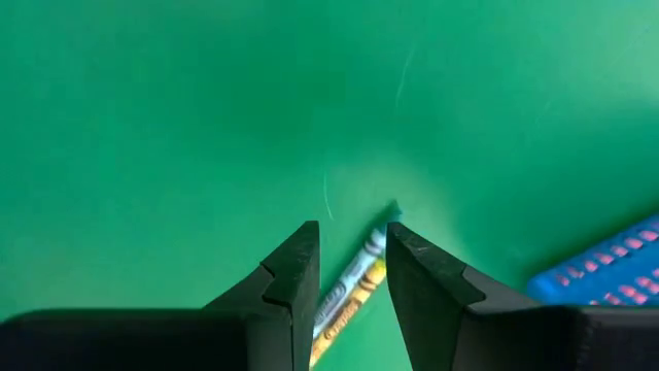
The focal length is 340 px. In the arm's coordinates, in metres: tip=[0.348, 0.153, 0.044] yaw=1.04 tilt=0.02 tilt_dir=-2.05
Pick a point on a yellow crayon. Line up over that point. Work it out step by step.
Yellow crayon: pixel (372, 278)
Where the gripper would land: (352, 189)
Gap right in the picture ≈ 0.010 m
Gap up in the picture ≈ -0.043 m
Picture right, in the arm's axes = (cos(yaw), sin(yaw)) = (cos(1.04), sin(1.04)) = (0.506, 0.862)
Picture up, in the arm's axes = (-sin(yaw), cos(yaw)) = (-0.862, 0.506)
Move = gap right · picture right + gap up · picture up = 0.010 · (0.506, 0.862) + (-0.043) · (-0.862, 0.506) = (0.042, -0.013) m
Target = tip + move = (0.348, 0.153) + (0.042, -0.013) = (0.390, 0.140) m
Length of the move = √(0.042² + (-0.013)²) = 0.044 m
Already lined up (within 0.02 m)? 0.044 ≥ 0.02, so no
